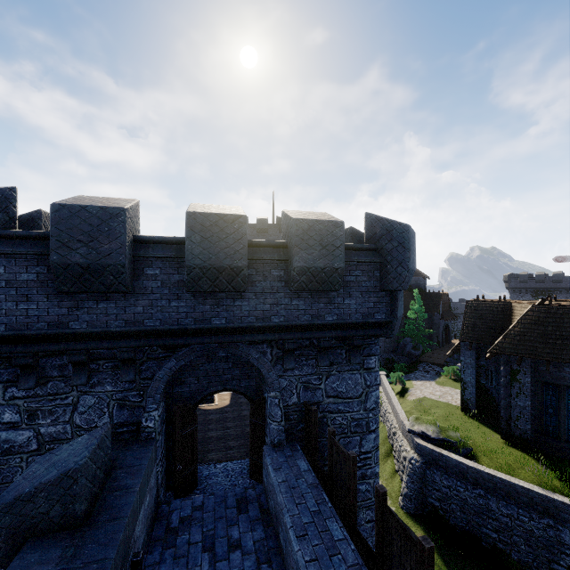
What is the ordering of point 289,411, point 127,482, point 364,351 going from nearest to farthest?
point 127,482 < point 289,411 < point 364,351

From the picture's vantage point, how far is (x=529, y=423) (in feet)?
59.2

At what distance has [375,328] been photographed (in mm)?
8227

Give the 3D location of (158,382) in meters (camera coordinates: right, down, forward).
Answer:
(-3.10, 2.40, 7.02)

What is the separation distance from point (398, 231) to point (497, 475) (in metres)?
16.7

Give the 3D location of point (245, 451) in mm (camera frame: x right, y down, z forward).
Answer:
(-1392, 5864, 10008)

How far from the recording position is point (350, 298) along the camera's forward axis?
7.88 m

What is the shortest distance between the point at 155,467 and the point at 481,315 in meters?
25.2

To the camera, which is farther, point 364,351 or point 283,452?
point 364,351

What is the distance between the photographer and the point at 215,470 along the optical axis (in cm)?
902

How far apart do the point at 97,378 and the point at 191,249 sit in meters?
3.84

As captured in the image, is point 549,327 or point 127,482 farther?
point 549,327

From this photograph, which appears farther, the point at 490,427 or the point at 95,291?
the point at 490,427

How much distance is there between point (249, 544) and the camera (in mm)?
5938

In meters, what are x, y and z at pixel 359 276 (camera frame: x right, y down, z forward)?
(2.08, -0.24, 7.95)

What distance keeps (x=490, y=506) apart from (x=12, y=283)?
22740 mm

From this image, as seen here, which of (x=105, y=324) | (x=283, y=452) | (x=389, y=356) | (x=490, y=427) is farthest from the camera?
(x=389, y=356)

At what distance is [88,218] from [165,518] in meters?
6.93

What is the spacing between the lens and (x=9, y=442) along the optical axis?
6.32 m

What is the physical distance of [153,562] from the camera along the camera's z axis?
556 centimetres

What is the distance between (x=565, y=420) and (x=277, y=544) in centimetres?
2049

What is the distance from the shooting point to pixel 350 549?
15.5 ft

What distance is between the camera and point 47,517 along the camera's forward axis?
4.24 m
